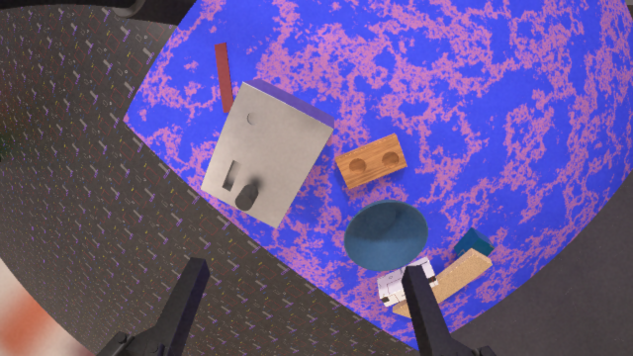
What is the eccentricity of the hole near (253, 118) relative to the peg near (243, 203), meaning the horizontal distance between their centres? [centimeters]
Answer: 10.0 cm
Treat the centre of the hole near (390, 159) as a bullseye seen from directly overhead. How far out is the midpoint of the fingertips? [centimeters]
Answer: 10.8 cm
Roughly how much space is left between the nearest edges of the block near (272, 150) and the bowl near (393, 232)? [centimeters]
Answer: 8.5 cm
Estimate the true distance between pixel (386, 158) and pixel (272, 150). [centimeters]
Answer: 17.7 cm
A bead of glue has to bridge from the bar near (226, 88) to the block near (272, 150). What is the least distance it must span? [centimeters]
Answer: 1.3 cm
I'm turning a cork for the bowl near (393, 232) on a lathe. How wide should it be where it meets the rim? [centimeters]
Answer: 12.5 cm
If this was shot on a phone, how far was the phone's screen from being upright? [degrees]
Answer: 66 degrees
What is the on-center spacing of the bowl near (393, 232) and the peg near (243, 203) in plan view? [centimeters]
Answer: 20.8 cm
